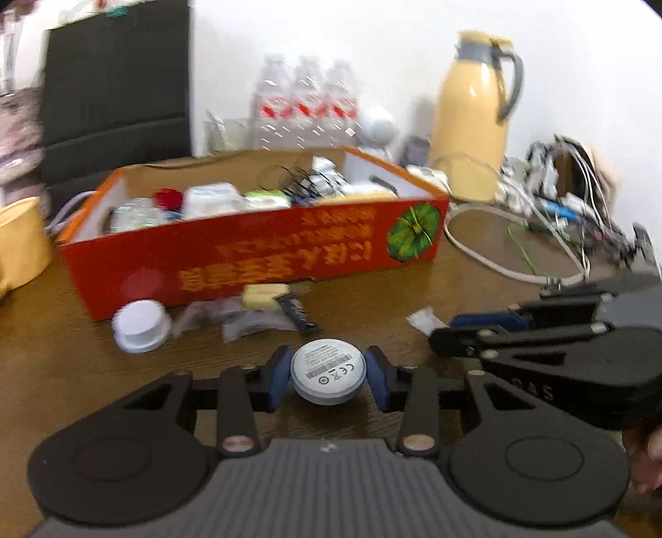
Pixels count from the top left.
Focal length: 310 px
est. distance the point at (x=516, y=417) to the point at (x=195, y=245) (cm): 20.0
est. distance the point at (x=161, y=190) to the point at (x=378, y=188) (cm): 27.9
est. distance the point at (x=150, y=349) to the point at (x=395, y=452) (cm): 18.2
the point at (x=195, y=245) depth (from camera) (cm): 19.5
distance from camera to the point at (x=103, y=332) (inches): 7.3
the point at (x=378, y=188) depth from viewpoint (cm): 33.4
